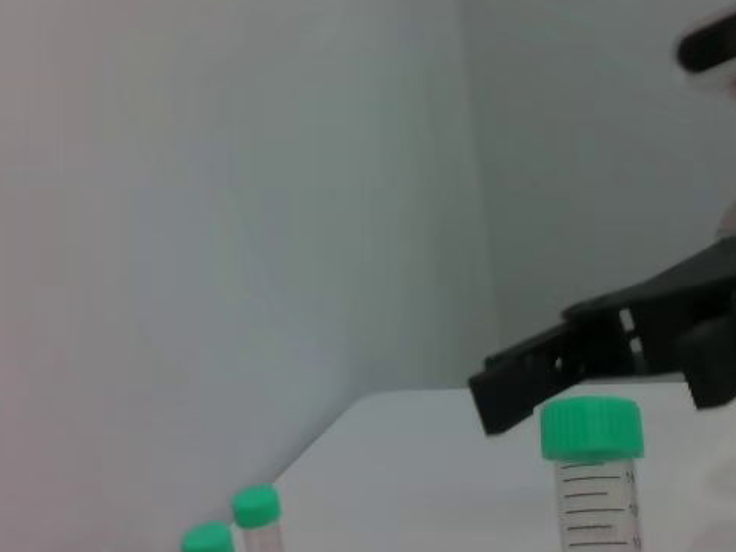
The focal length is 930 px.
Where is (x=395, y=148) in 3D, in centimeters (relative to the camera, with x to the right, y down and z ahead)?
(2.7, -12.4, 90.8)

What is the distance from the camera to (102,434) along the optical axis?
0.547 m

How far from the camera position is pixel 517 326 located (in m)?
1.090

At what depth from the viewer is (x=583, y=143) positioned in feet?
3.286

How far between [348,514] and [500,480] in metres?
0.104

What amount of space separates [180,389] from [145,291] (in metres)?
0.072

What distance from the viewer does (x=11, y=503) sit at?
0.486 metres

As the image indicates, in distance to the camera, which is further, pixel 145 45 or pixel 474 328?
pixel 474 328

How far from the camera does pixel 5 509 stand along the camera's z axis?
0.483m

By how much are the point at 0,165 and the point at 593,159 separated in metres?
0.676

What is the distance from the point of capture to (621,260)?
101.8 centimetres

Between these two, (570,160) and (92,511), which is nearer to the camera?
(92,511)

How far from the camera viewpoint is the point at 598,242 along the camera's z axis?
1023 millimetres

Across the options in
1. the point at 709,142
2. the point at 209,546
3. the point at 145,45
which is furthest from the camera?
the point at 709,142

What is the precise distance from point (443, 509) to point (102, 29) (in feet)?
1.188

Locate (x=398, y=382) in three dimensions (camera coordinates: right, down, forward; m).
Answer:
(0.030, 0.102, 0.900)

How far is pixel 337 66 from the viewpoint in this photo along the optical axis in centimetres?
80.9

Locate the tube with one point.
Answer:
(593,508)
